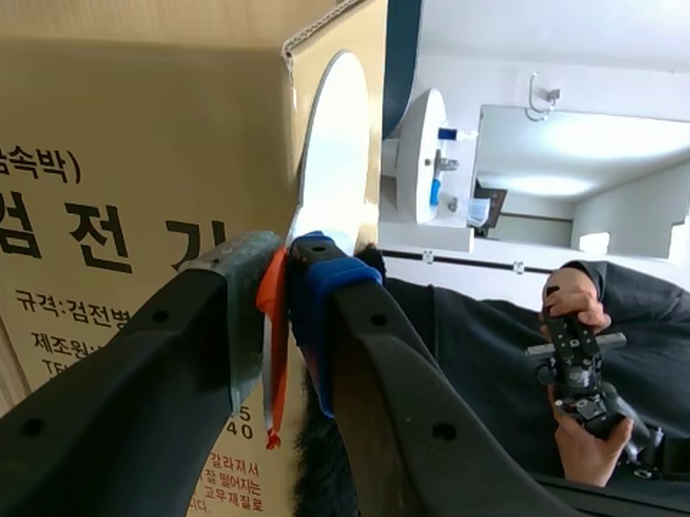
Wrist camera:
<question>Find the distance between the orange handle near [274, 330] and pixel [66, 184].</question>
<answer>approx. 6.9 centimeters</answer>
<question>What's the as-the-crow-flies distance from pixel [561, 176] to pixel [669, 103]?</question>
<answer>approx. 64.0 centimeters</answer>
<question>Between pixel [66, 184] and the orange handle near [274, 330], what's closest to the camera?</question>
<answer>the orange handle near [274, 330]</answer>
